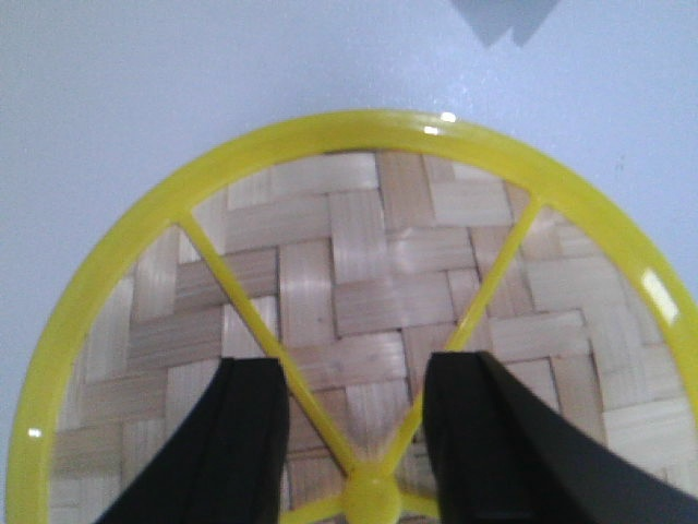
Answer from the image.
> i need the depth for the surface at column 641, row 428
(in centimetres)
It's roughly 15.2 centimetres from the lens.
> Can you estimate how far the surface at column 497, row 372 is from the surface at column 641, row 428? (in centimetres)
Just about 7.8 centimetres.
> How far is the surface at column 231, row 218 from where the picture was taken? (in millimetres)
Looks like 163 millimetres.
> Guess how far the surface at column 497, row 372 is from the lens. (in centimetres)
Around 10.2 centimetres.
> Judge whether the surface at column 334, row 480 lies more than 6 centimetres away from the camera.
Yep.
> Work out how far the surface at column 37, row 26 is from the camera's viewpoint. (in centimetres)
I'd estimate 35.4 centimetres.
